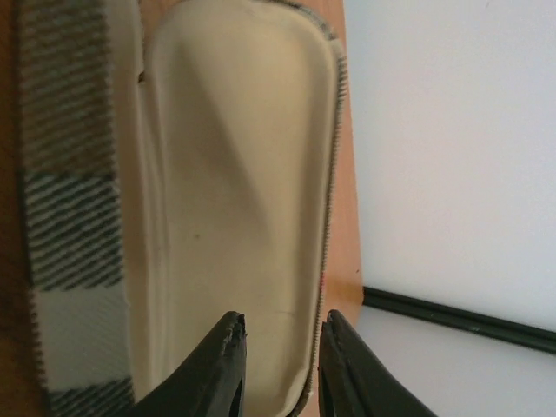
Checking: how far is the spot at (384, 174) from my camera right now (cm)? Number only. 43.5
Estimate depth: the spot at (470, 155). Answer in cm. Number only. 36.8
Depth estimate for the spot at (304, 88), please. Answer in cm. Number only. 11.1
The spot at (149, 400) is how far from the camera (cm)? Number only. 5.3
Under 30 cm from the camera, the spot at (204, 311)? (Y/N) Y.
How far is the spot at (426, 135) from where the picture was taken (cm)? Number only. 37.0
